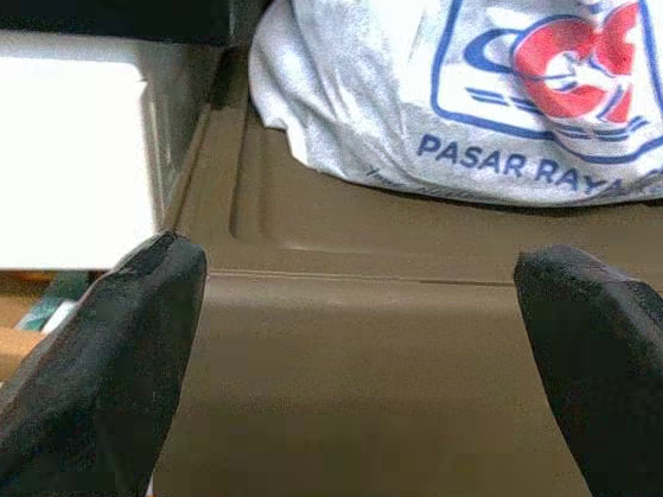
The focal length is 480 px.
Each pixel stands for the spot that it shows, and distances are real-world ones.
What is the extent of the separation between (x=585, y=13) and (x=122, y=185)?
11.54 inches

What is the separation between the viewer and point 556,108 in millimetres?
261

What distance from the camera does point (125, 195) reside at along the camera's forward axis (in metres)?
0.33

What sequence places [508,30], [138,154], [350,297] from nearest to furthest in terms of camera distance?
1. [350,297]
2. [508,30]
3. [138,154]

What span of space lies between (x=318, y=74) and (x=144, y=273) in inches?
10.60

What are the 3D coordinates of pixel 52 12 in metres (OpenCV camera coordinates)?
(-0.153, -0.130, 0.260)

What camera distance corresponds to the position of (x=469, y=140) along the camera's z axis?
10.85 inches

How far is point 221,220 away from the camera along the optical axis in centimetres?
24.3

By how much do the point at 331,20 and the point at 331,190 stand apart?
103 mm

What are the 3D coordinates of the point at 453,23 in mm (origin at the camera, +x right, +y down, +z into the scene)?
(66, -122, 261)

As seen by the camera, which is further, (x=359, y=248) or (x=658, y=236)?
(x=658, y=236)

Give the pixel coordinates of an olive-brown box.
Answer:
(359,352)

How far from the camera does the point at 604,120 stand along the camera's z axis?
0.26 metres

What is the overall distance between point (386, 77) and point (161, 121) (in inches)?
6.14

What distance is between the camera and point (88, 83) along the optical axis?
0.936 ft

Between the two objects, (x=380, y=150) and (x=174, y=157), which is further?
(x=174, y=157)

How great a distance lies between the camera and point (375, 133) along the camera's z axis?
0.28 meters

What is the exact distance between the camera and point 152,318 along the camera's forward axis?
0.07 meters
